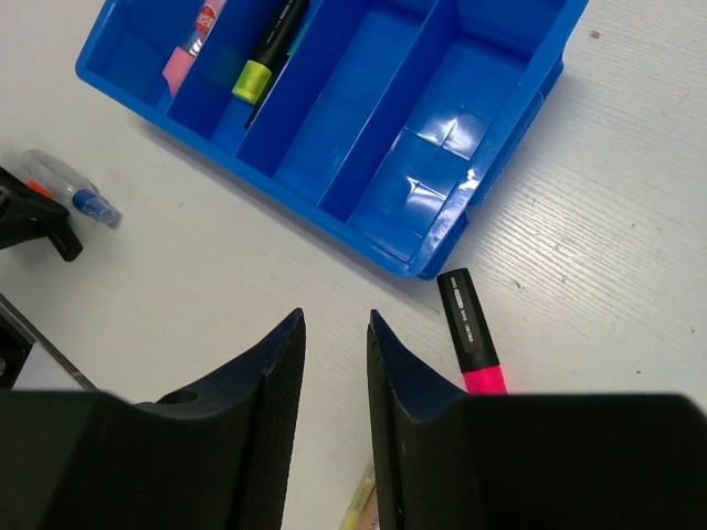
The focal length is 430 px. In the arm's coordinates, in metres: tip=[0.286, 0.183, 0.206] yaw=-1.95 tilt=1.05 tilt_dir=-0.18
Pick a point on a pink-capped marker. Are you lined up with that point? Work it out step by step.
Pink-capped marker: pixel (479, 364)
Going straight down, the gripper lands at: (429, 325)
Error right in the image ≈ 0.037 m
Error up in the image ≈ -0.027 m
Image right, in the arm's axes = (cos(yaw), sin(yaw)) = (cos(-1.95), sin(-1.95)) = (-0.370, -0.929)
Image up, in the arm's axes = (-sin(yaw), cos(yaw)) = (0.929, -0.370)
Move = error right × image right + error up × image up = 0.037 × (-0.370, -0.929) + (-0.027) × (0.929, -0.370) = (-0.039, -0.024) m
Goal = tip + move = (0.286, 0.183) + (-0.039, -0.024) = (0.247, 0.159) m
Distance to move = √((-0.039)² + (-0.024)²) = 0.046 m
Lined up (within 0.02 m)? 0.046 ≥ 0.02, so no
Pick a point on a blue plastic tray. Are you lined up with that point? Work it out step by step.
Blue plastic tray: pixel (401, 105)
Going straight down, the gripper lands at: (429, 325)
Error right in the image ≈ -0.013 m
Error up in the image ≈ 0.164 m
Image right, in the arm's axes = (cos(yaw), sin(yaw)) = (cos(-1.95), sin(-1.95)) = (-0.370, -0.929)
Image up, in the arm's axes = (-sin(yaw), cos(yaw)) = (0.929, -0.370)
Move = error right × image right + error up × image up = -0.013 × (-0.370, -0.929) + 0.164 × (0.929, -0.370) = (0.157, -0.049) m
Goal = tip + move = (0.286, 0.183) + (0.157, -0.049) = (0.443, 0.134) m
Distance to move = √(0.157² + (-0.049)²) = 0.164 m
Lined up (within 0.02 m)? 0.164 ≥ 0.02, so no
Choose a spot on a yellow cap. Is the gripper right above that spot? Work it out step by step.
Yellow cap: pixel (251, 83)
Going straight down, the gripper lands at: (429, 325)
Error right in the image ≈ -0.148 m
Error up in the image ≈ 0.211 m
Image right, in the arm's axes = (cos(yaw), sin(yaw)) = (cos(-1.95), sin(-1.95)) = (-0.370, -0.929)
Image up, in the arm's axes = (-sin(yaw), cos(yaw)) = (0.929, -0.370)
Move = error right × image right + error up × image up = -0.148 × (-0.370, -0.929) + 0.211 × (0.929, -0.370) = (0.251, 0.059) m
Goal = tip + move = (0.286, 0.183) + (0.251, 0.059) = (0.537, 0.242) m
Distance to move = √(0.251² + 0.059²) = 0.258 m
Lined up (within 0.02 m)? 0.258 ≥ 0.02, so no
